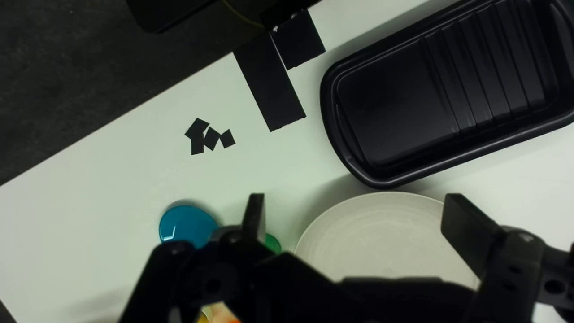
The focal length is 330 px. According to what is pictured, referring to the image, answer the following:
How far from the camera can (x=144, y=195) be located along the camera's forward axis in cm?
47.2

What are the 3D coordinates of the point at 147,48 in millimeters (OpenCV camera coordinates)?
(-521, -420, 1212)

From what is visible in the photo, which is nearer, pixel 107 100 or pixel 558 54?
pixel 558 54

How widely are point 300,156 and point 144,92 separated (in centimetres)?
106.4

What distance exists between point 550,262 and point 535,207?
327mm

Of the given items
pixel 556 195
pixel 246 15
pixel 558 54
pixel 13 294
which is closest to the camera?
pixel 558 54

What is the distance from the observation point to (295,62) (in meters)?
0.380

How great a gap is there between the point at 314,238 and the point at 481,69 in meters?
0.268

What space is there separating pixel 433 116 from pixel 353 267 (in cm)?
21.4

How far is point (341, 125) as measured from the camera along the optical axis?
0.367 m

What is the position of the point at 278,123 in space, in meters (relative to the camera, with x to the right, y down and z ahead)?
(-0.013, -0.049, 0.404)

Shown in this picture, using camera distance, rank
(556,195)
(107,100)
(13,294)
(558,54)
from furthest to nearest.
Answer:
(107,100) → (13,294) → (556,195) → (558,54)

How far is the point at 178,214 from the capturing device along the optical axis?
0.461 metres

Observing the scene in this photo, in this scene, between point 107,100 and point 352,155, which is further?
point 107,100

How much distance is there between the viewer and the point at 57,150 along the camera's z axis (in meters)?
1.429

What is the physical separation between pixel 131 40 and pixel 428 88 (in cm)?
118.4

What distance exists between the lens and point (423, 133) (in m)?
0.372

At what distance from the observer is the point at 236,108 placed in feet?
1.344

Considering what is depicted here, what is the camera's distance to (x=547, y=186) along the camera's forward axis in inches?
14.36

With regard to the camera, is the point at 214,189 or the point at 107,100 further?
the point at 107,100

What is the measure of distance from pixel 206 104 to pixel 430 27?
10.49 inches

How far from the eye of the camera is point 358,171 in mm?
372

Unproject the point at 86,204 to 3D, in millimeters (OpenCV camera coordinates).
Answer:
(-307, 63, 498)
